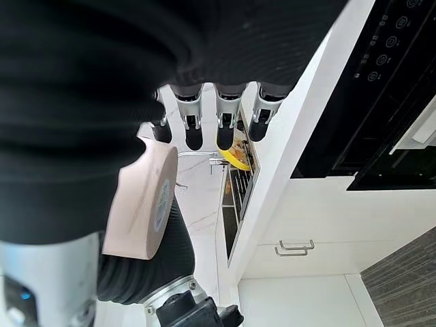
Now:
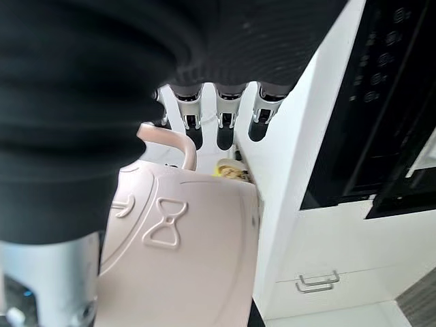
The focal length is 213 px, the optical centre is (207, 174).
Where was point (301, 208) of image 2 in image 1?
[292, 177]
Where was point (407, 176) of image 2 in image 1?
[389, 153]
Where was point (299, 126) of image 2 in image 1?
[304, 97]
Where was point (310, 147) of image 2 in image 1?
[310, 119]
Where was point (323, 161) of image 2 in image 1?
[320, 133]
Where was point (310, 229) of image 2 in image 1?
[297, 197]
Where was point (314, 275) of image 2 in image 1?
[292, 242]
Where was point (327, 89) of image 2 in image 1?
[335, 64]
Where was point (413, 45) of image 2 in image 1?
[418, 32]
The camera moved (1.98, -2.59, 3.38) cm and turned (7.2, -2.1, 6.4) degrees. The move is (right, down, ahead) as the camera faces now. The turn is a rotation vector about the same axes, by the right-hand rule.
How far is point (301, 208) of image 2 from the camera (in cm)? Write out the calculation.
Same point in image 1: (292, 177)
Lens distortion: small
With the camera's turn undone = (292, 177) rotated by (-7.2, 2.1, -6.4) degrees = (303, 194)
Disparity in y = 194 - 208 = -14 px
Pixels from centre = 194 - 174 = 20 px
Depth = (focal length * move down - pixels from centre * move ahead) / disparity = (213 * (-2.59) - 20 * 3.38) / (-14) = (-551.67 - 67.6) / (-14) = -619.27 / (-14) = 44.2 cm
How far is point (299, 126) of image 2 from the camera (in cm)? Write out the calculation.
Same point in image 1: (304, 97)
Lens distortion: small
With the camera's turn undone = (304, 97) rotated by (-7.2, 2.1, -6.4) degrees = (302, 115)
Disparity in y = 115 - 126 = -11 px
Pixels from centre = 115 - 174 = -59 px
Depth = (focal length * move down - pixels from centre * move ahead) / disparity = (213 * (-2.59) - (-59) * 3.38) / (-11) = (-551.67 - (-199.42)) / (-11) = -352.25 / (-11) = 32.0 cm
